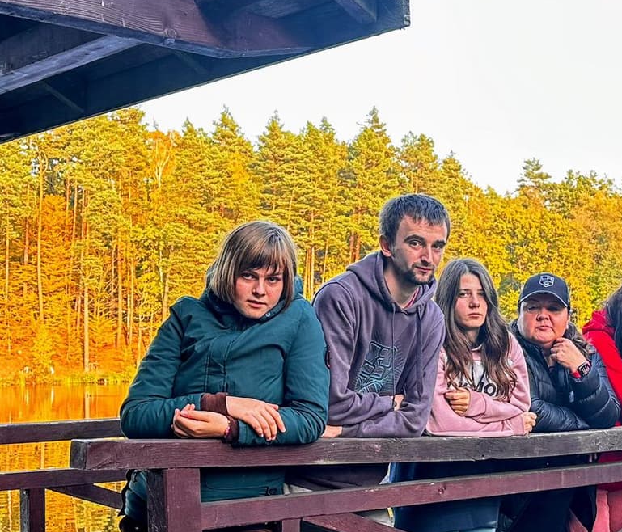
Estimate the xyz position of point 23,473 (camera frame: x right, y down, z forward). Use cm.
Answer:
(-105, 77, 450)

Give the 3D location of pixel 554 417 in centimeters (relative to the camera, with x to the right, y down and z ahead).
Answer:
(88, 55, 423)

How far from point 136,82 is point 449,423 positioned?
201cm

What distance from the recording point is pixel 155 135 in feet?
238

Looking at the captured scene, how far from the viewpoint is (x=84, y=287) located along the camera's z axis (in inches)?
2360

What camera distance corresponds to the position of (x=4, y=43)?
4.80 metres

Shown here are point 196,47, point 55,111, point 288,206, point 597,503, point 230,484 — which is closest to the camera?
point 230,484

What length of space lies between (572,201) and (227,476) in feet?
254

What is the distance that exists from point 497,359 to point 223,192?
200 ft

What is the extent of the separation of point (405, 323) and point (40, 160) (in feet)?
203

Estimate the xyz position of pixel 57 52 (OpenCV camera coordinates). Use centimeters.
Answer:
(-90, -76, 443)

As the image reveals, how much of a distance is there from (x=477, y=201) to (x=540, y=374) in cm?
6810

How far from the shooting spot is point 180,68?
15.4 ft

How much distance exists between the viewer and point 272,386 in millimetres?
3222

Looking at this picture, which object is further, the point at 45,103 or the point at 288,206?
the point at 288,206

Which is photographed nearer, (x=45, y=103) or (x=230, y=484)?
(x=230, y=484)

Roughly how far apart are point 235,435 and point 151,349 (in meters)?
0.36

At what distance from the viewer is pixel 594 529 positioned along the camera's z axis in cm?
451

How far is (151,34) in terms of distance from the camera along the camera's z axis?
3.57m

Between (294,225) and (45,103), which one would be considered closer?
(45,103)

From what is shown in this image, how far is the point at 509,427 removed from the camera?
13.2 ft

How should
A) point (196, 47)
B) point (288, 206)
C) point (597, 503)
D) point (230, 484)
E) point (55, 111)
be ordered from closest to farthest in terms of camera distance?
point (230, 484)
point (196, 47)
point (597, 503)
point (55, 111)
point (288, 206)

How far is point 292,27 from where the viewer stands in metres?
4.07
